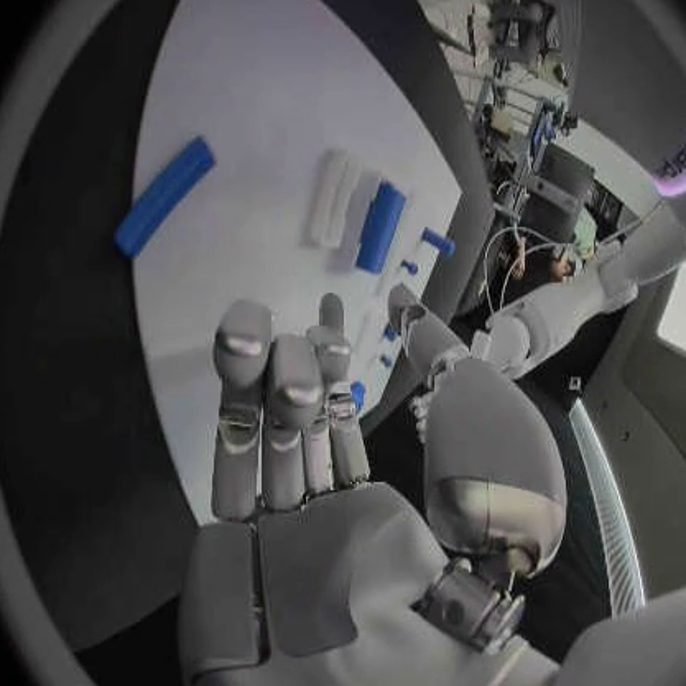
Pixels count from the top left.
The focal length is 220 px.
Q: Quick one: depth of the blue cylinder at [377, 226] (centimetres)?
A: About 17.0 centimetres.
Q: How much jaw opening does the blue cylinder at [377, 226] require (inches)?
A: About 1.1 inches.
